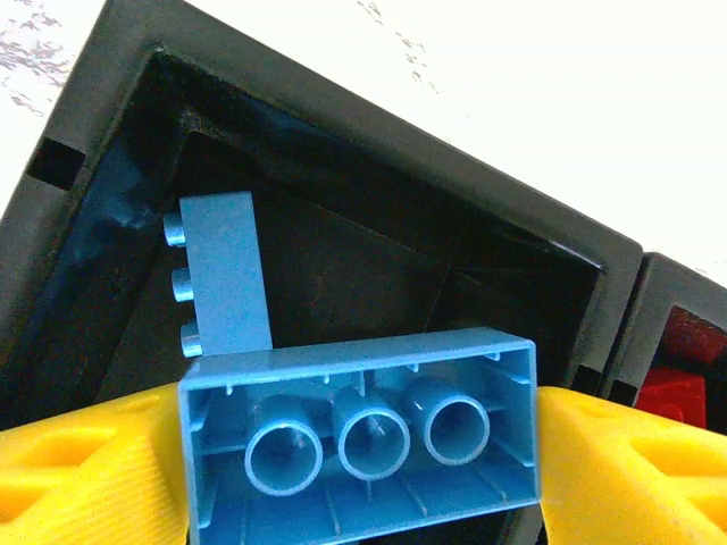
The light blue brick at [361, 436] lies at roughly 9.0 cm from the camera.
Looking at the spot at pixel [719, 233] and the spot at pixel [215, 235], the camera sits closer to the spot at pixel [215, 235].
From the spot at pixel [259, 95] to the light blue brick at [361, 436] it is 6.8 cm.
